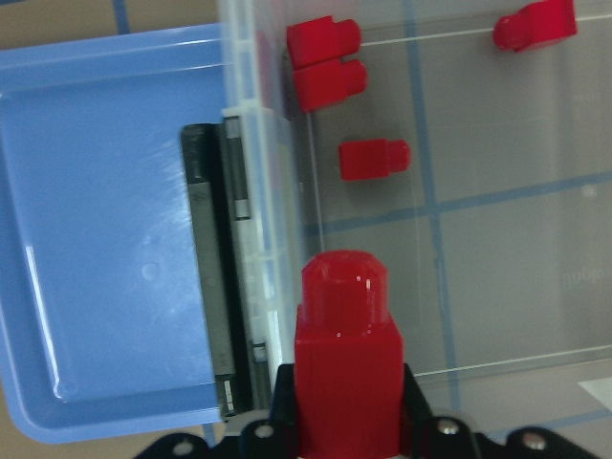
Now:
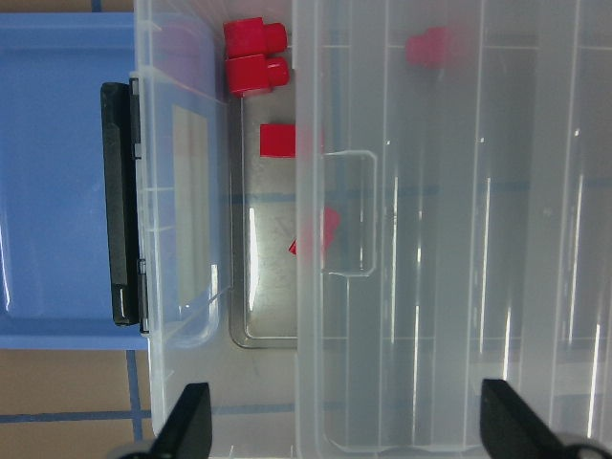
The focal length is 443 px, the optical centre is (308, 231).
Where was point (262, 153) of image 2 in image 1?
[344, 177]
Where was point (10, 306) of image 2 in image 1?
[60, 390]
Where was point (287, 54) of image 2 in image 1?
[360, 55]
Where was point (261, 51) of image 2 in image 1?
[334, 56]
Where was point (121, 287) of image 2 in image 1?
[228, 378]
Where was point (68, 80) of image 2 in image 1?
[96, 116]
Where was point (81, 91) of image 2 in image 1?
[114, 126]
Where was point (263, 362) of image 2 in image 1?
hidden
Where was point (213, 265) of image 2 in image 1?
hidden
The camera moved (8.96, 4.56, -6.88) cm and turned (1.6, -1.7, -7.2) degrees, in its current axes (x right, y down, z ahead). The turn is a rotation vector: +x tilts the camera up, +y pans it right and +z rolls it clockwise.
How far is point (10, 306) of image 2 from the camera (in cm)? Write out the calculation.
Match in image 1: (60, 390)
Lens distortion: small
With the camera's turn undone = (60, 390) rotated by (-1.6, 1.7, 7.2) degrees = (56, 370)
Parallax in y = 370 − 306 = 64 px
Pixels from centre = 370 − 231 = 139 px
Depth = (focal length × move down − pixels from centre × move ahead) / parallax = (443 × 4.56 − 139 × (-6.88)) / 64 = (2020.08 − (-956.32)) / 64 = 2976.4 / 64 = 46.5 cm
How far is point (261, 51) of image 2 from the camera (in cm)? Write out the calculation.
Match in image 1: (334, 56)
Lens distortion: small
With the camera's turn undone = (334, 56) rotated by (-1.6, 1.7, 7.2) degrees = (368, 75)
Parallax in x = 368 − 261 = 107 px
Pixels from centre = 368 − 308 = 60 px
Depth = (focal length × move right − pixels from centre × move ahead) / parallax = (443 × 8.96 − 60 × (-6.88)) / 107 = (3969.28 − (-412.8)) / 107 = 4382.08 / 107 = 41.0 cm
